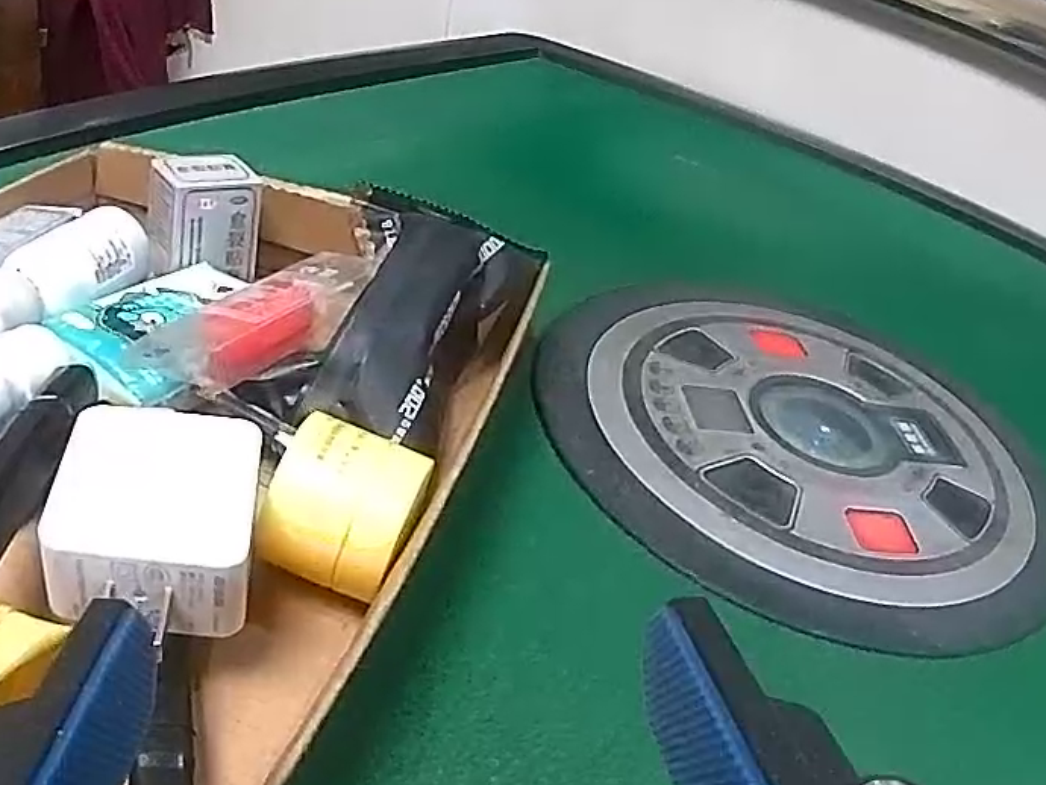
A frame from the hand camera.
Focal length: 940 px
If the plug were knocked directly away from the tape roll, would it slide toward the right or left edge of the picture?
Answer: left
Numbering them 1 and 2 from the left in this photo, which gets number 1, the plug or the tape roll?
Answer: the plug
